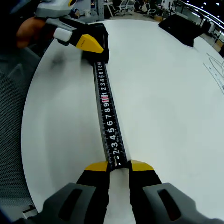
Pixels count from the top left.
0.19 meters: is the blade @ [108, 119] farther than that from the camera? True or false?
false

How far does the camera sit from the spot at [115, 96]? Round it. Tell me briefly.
The spot at [115, 96] sits about 0.17 meters away.

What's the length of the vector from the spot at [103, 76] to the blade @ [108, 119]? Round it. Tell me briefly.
Roughly 0.08 meters.

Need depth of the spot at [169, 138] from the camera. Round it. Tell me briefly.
Close to 0.13 meters.

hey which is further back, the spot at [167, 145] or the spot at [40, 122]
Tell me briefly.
The spot at [40, 122] is deeper.

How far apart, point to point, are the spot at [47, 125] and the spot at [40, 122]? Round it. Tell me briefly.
approx 0.02 meters

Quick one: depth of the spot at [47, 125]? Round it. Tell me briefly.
About 0.15 meters.

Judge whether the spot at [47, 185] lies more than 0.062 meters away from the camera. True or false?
true

